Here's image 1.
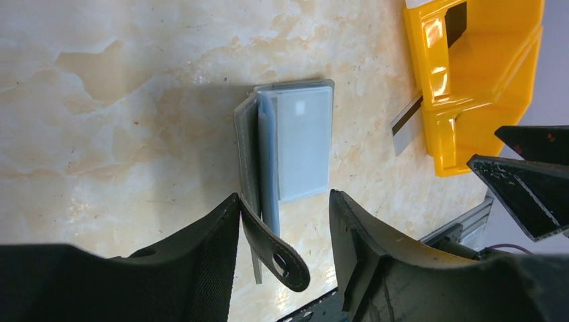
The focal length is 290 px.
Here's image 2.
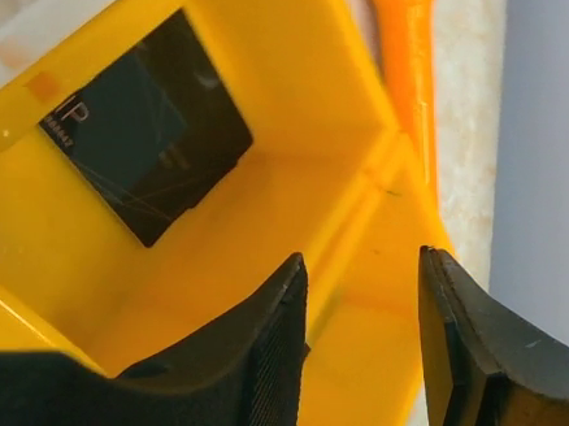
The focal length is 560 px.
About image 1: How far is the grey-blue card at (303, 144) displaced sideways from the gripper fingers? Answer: right: 0.5 in
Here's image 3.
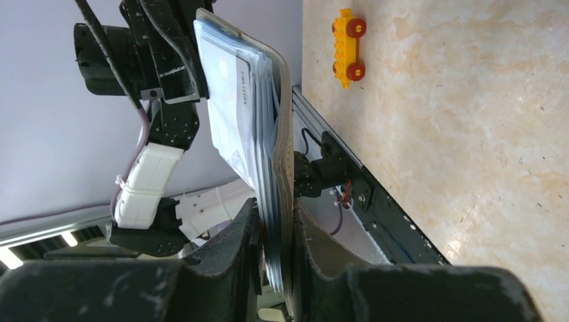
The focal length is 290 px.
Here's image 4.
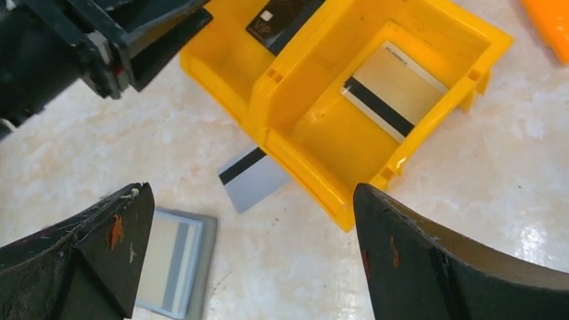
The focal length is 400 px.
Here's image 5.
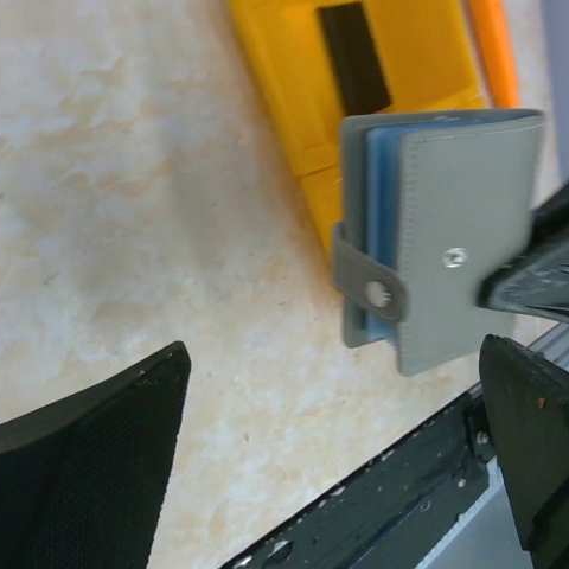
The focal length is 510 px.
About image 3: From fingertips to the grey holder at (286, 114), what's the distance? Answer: 2.2 in
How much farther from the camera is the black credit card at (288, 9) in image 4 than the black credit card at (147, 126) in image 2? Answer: 7.1 in
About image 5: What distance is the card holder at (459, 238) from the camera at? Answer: 8.0 in
